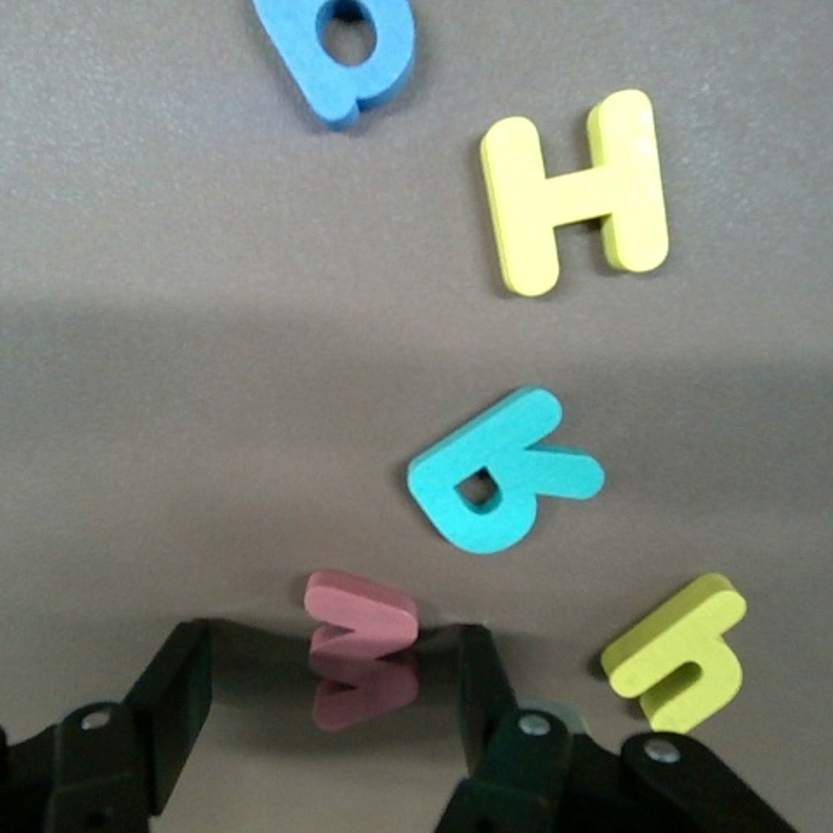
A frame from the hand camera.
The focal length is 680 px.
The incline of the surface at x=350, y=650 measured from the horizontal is 3 deg.
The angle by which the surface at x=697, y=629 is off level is 2 deg.
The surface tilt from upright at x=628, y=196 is 89 deg.
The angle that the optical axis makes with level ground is 77 deg.
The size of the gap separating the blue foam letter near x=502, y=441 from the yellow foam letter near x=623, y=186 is 17 millimeters.
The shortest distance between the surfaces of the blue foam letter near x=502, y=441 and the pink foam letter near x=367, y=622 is 17 millimeters.
